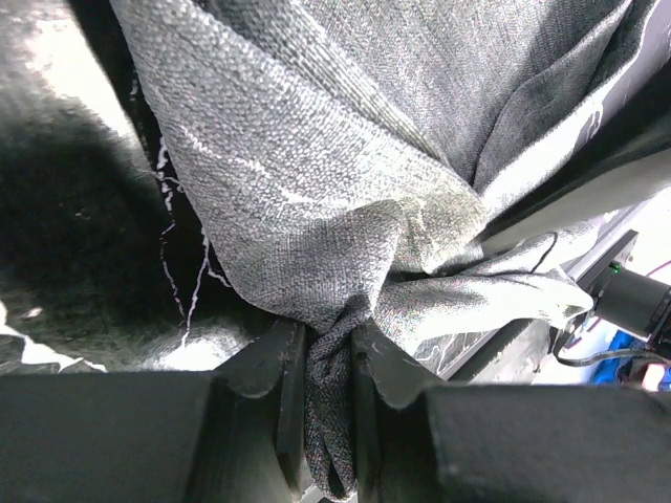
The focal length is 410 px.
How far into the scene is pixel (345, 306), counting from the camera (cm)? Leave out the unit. 12.5
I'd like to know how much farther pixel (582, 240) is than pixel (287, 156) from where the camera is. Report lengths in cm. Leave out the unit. 10.8
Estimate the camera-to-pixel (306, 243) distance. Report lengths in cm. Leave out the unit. 12.1
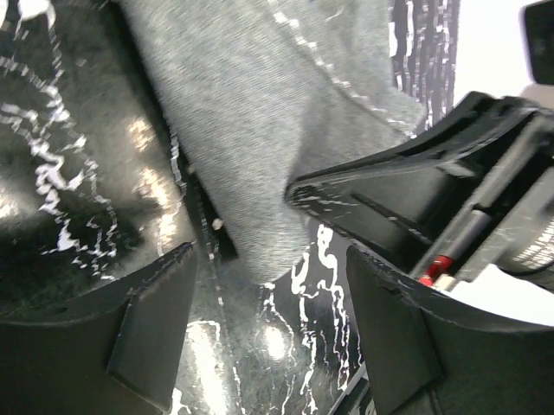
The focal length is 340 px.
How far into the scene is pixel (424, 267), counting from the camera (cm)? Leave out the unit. 17.6
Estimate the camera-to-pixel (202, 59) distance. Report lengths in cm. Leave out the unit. 14.1
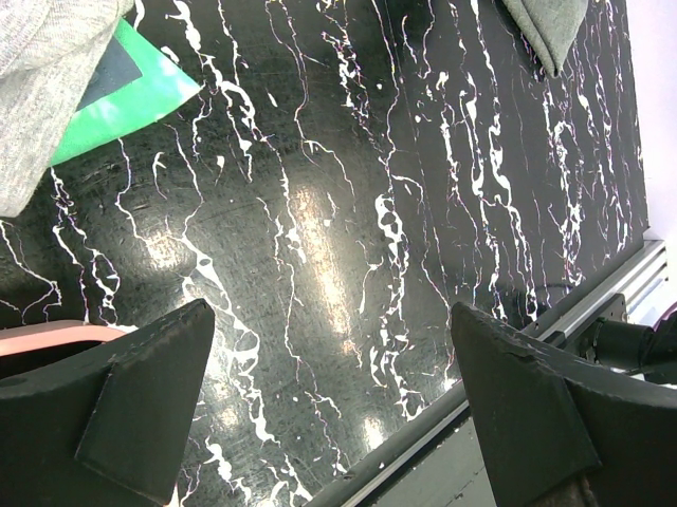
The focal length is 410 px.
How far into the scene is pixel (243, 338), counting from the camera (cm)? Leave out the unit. 27.8
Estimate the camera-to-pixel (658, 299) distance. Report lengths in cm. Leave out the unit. 72.7
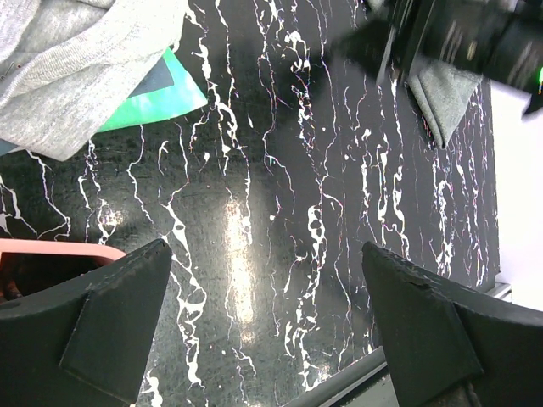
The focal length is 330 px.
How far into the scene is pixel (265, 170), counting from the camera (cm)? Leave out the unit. 32.9
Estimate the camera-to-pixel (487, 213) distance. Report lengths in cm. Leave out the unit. 68.7
